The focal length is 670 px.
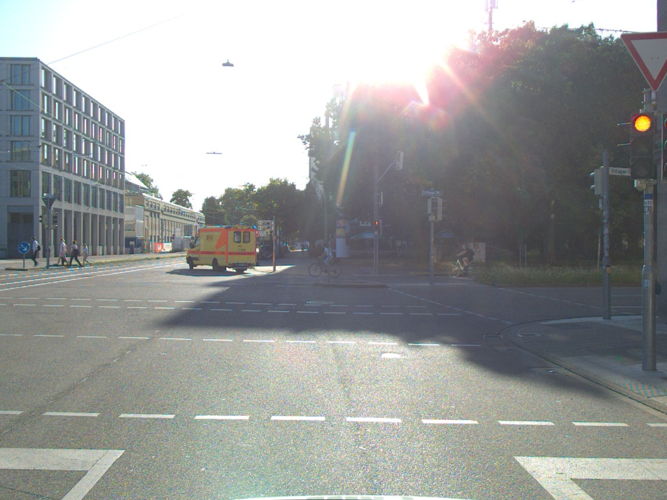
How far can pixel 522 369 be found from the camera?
9.16 meters

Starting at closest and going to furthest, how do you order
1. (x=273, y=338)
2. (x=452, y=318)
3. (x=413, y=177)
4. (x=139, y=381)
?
(x=139, y=381), (x=273, y=338), (x=452, y=318), (x=413, y=177)

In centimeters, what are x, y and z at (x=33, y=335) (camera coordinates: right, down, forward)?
(-502, 136, 1122)

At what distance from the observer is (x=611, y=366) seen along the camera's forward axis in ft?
30.1

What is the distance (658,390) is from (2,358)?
8.22 metres

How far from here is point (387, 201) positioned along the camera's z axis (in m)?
45.9

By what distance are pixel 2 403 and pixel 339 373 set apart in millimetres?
3858

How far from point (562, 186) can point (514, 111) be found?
5.61 metres

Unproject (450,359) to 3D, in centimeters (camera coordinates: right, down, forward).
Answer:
(172, 154, 998)

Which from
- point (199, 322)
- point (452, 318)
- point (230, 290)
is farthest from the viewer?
point (230, 290)

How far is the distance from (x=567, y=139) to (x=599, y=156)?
273 centimetres

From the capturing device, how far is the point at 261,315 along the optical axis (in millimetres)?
15371

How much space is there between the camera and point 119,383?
7600 millimetres

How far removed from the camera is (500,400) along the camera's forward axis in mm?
7297

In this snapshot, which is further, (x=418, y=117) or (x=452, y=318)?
(x=418, y=117)

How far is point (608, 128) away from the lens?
45.2 metres

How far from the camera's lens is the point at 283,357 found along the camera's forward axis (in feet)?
31.7

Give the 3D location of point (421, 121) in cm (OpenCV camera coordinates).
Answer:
(581, -809, 4453)

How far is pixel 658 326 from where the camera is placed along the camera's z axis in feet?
41.4

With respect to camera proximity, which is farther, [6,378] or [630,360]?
[630,360]

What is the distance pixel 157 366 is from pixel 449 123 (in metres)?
40.0

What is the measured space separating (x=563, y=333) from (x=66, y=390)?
8.68 metres

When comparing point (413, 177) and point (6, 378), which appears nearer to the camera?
point (6, 378)
